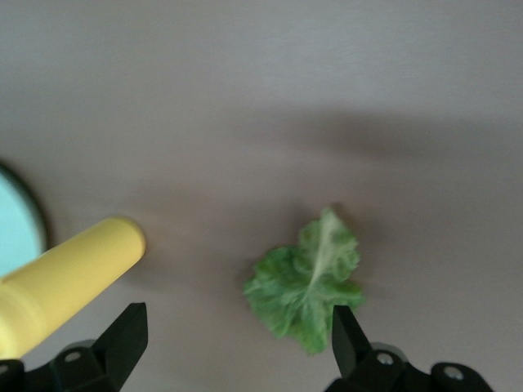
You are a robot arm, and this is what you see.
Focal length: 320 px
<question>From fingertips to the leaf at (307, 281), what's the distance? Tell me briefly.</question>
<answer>6.5 inches in a straight line.</answer>
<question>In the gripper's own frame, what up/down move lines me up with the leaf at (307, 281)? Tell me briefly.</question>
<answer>You'd move 1.7 inches down.</answer>
